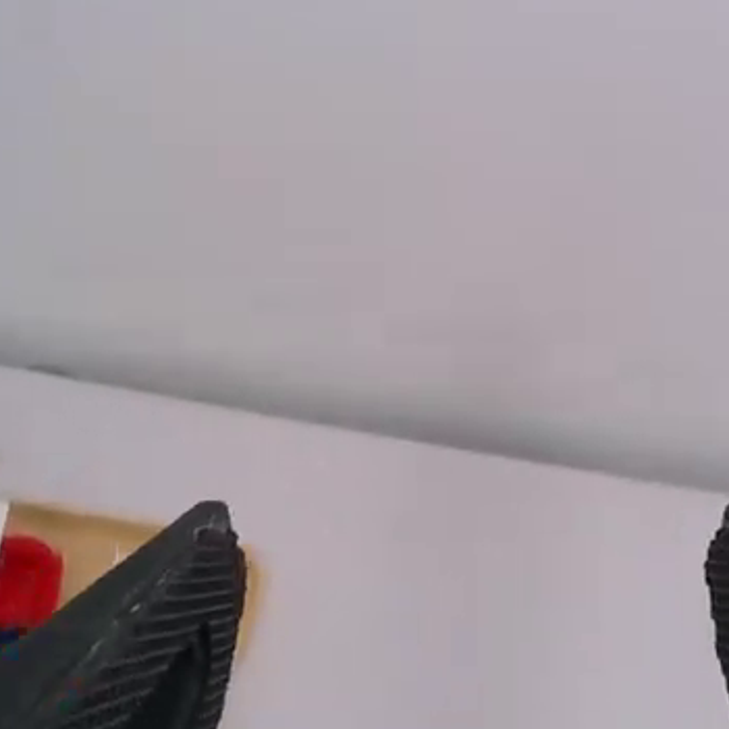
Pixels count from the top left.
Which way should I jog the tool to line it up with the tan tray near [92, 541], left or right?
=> Left.
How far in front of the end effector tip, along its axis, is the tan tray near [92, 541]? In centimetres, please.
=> 27.2 cm.
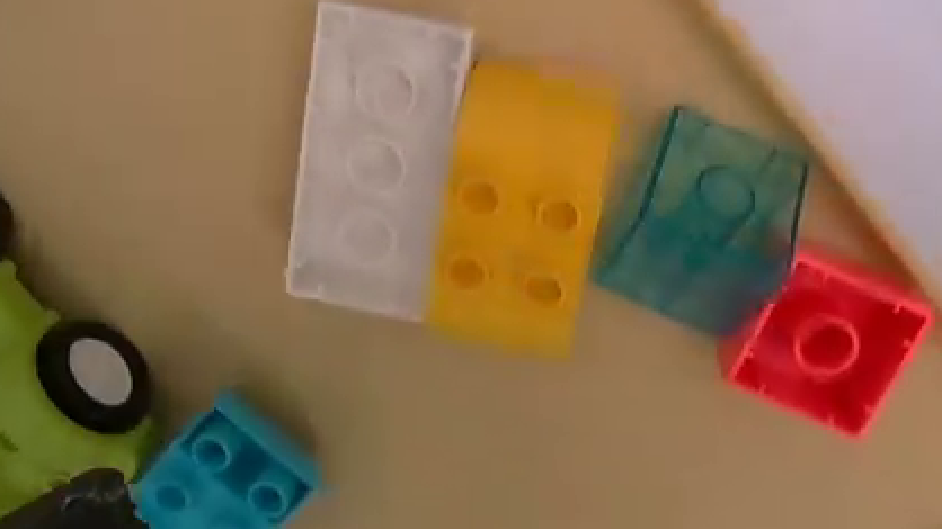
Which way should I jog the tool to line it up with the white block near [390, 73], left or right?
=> Left.
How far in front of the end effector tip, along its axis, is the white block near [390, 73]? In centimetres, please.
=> 10.5 cm.
